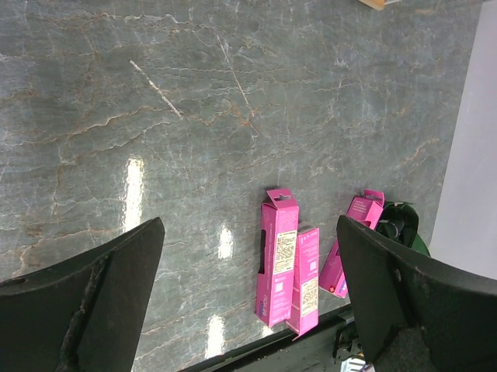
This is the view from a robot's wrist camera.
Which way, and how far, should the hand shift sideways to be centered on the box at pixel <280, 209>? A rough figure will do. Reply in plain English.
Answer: About 35 millimetres right, I think.
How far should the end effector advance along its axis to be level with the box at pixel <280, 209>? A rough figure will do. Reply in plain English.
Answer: Roughly 130 millimetres.
